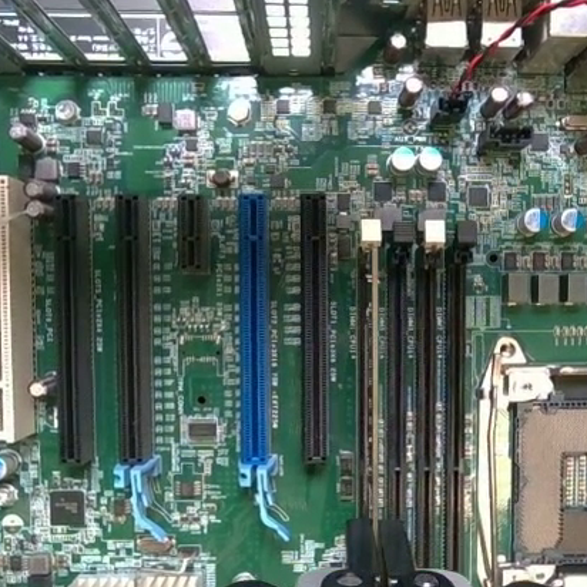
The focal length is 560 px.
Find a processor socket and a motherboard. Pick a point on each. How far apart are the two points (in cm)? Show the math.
Processor socket: pixel (584, 469), depth ≈ 20.1 cm
Motherboard: pixel (207, 375), depth ≈ 19.8 cm
Difference across the image ≈ 13.9 cm
Depth difference = 20.1 - 19.8 = 0.3 cm
Distance = √(difference across the image² + depth difference²) = √(13.9² + 0.3²) = 13.9 cm
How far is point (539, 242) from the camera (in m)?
0.200
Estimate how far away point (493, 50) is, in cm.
17.0
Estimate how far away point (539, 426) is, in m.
0.200
